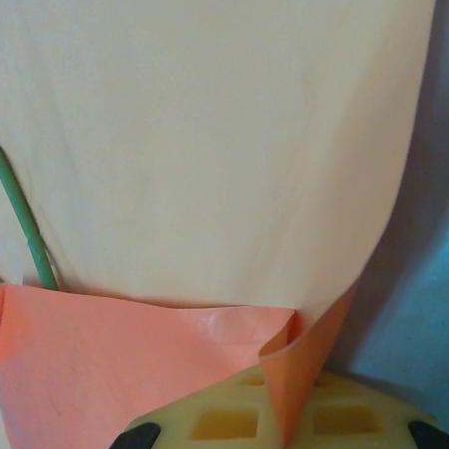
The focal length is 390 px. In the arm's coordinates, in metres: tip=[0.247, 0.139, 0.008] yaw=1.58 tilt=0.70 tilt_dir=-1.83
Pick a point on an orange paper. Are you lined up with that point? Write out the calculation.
Orange paper: pixel (81, 364)
Going straight down, the gripper lands at: (289, 375)
Error right in the image ≈ -0.103 m
Error up in the image ≈ -0.037 m (as if seen from straight overhead; perspective puts the point's pixel above the landing spot)
Image right, in the arm's axes = (cos(yaw), sin(yaw)) = (cos(1.58), sin(1.58)) = (-0.009, 1.000)
Image up, in the arm's axes = (-sin(yaw), cos(yaw)) = (-1.000, -0.009)
Move = error right · image right + error up · image up = -0.103 · (-0.009, 1.000) + (-0.037) · (-1.000, -0.009) = (0.038, -0.103) m
Target = tip + move = (0.247, 0.139) + (0.038, -0.103) = (0.285, 0.036) m
Length of the move = √(0.038² + (-0.103)²) = 0.110 m
Lined up (within 0.02 m)? 0.110 ≥ 0.02, so no
